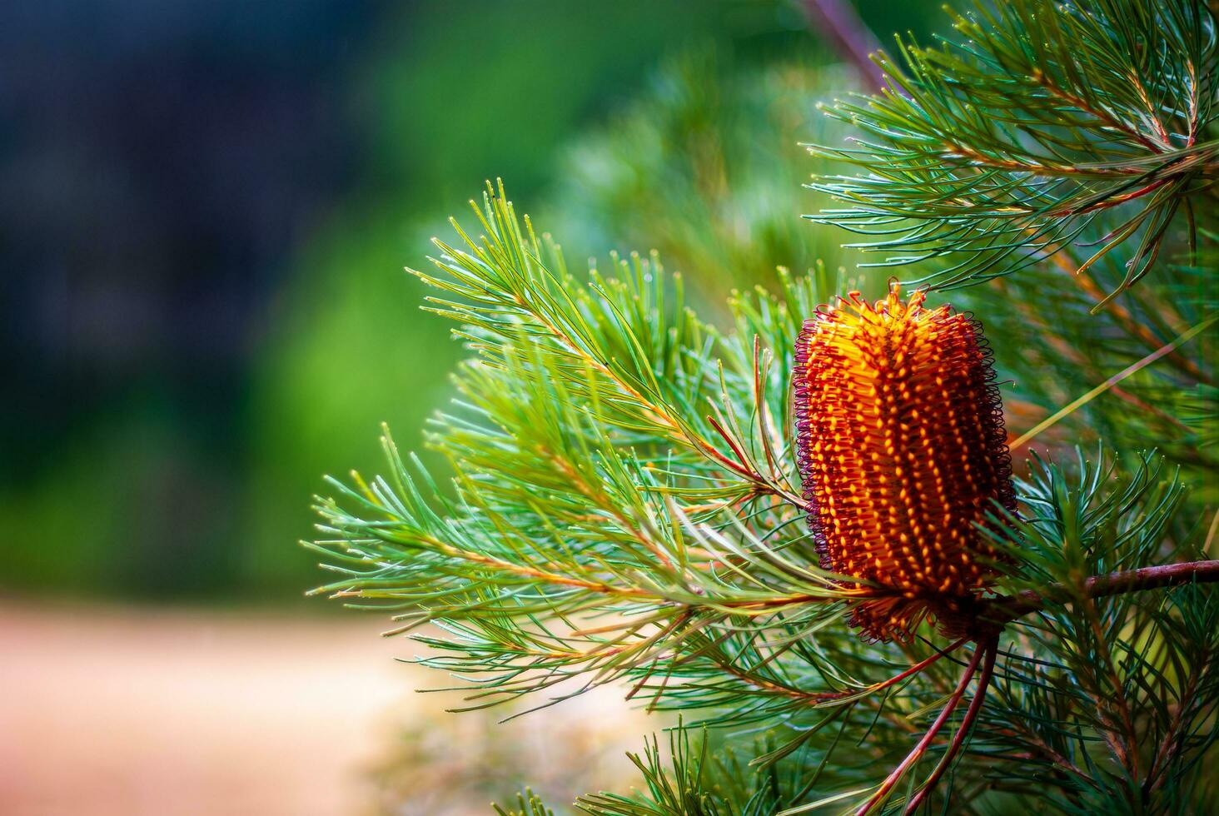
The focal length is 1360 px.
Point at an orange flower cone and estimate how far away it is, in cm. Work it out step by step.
Location: (901, 456)
Edges: (891, 288), (911, 634)
Size in pixels = sqrt((911 - 891)**2 + (634 - 288)**2) = 347 px
Real size ~ 9.8 cm
Distance from the camera = focal length * real size / size in pixels = 1360 * 9.8 / 347 = 38.4 cm
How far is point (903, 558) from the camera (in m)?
0.38
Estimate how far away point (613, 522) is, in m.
0.39
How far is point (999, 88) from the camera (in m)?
0.40
